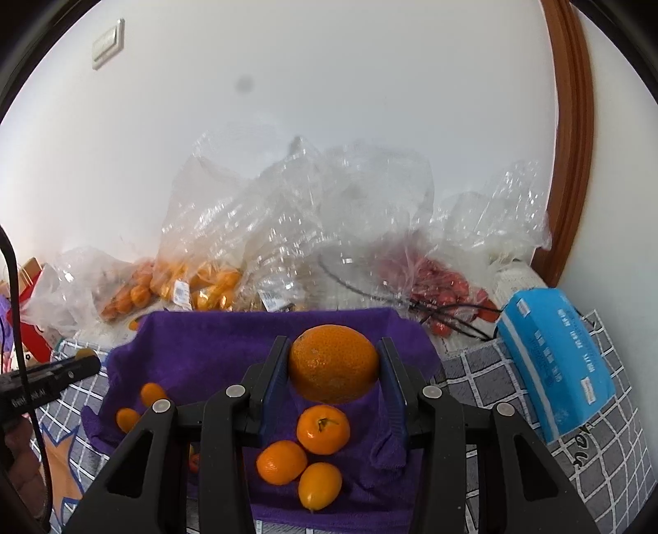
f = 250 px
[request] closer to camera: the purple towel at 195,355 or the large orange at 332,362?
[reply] the large orange
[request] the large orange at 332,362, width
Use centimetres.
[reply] 3.8cm
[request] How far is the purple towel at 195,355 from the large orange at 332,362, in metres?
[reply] 0.249m
